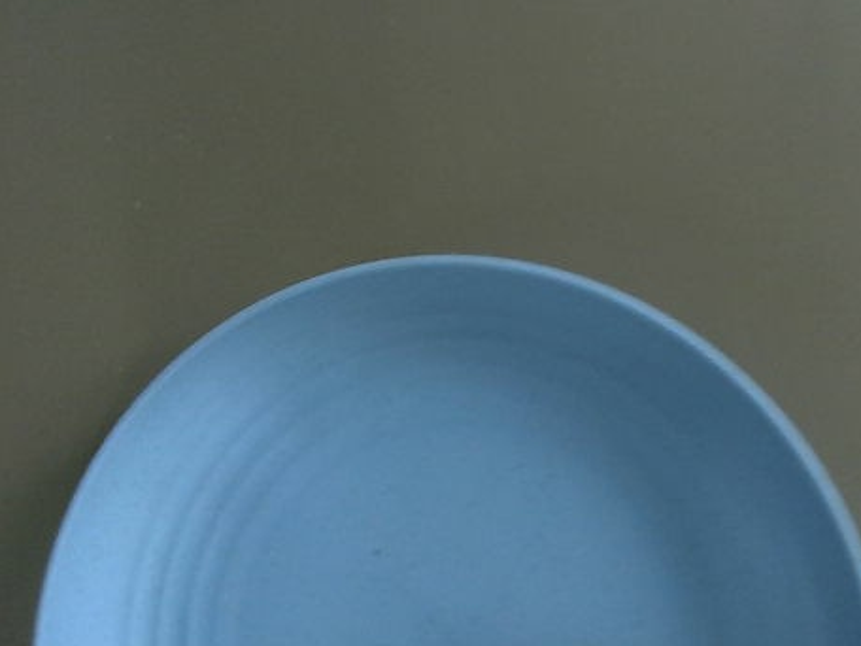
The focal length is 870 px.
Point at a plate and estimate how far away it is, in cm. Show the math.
Location: (431, 475)
Endpoints: (78, 491), (835, 491)
Apparent size = 835 − 78 = 757 px
True size ≈ 19.5 cm
Depth = focal length × true size / apparent size = 870 × 19.5 / 757 = 22.4 cm
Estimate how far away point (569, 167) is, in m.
0.247
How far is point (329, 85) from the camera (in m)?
0.258
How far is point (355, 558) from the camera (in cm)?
24.6
